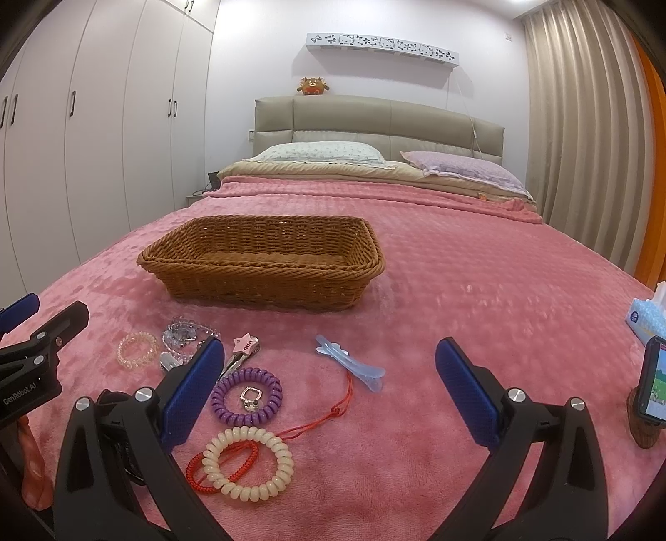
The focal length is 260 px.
Is the separation between the blue clip and the camera under 5.2 inches?
no
How far back from the lens is pixel column 165, row 127 (inches)? Just the number.
48
I want to know how far the empty wicker basket at pixel column 267, row 287 is from the camera. [inches] Just the number.
10
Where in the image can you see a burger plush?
no burger plush visible
Does this frame include the star clip?
yes
